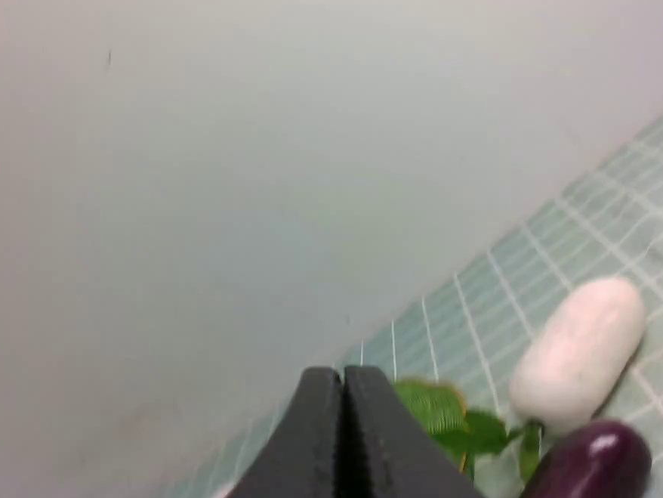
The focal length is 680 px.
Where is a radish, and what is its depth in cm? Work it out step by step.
Position in the image: (579, 354)
Edge pixels: (535, 420), (628, 281)
Apparent size = √((628 − 535)² + (420 − 281)²) = 167 px
Actual size ≈ 11.0 cm
Depth = focal length × actual size ÷ apparent size = 680 × 11.0 ÷ 167 = 44.8 cm
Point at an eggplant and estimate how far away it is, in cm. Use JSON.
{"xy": [596, 465], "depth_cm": 34.6}
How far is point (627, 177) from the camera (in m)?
0.650
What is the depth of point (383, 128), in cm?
69.6
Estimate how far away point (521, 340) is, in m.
0.551
